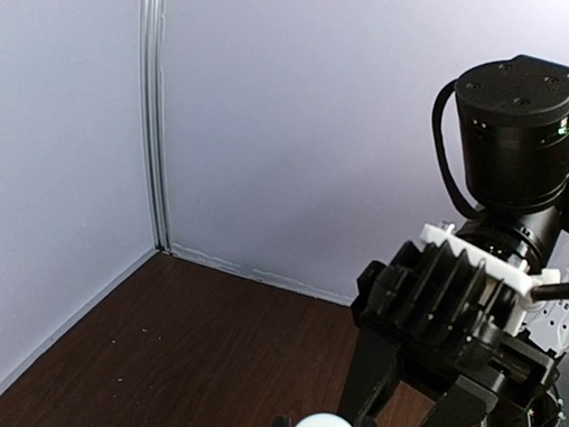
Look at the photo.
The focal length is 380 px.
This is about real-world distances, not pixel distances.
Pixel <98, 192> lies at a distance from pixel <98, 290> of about 0.200m.
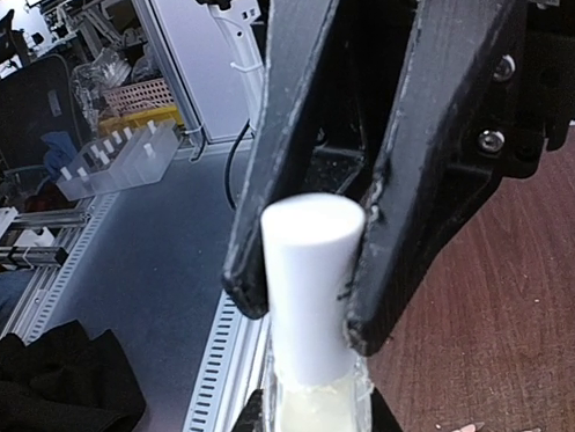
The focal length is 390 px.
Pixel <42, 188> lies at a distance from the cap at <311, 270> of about 1.361m.
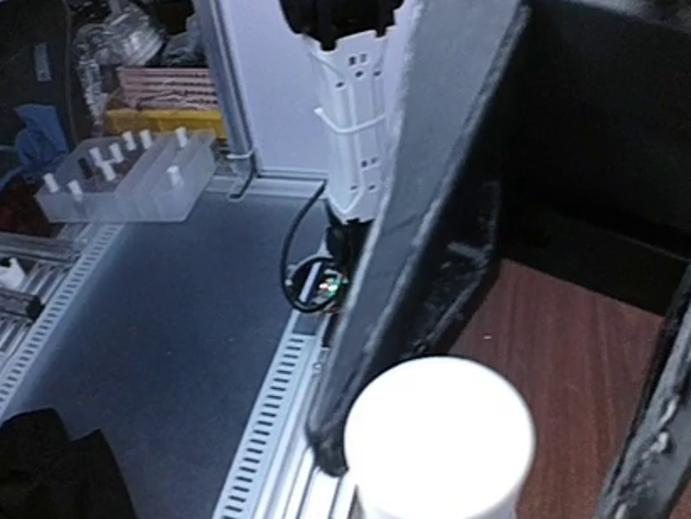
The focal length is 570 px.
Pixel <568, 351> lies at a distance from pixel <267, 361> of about 0.336m.
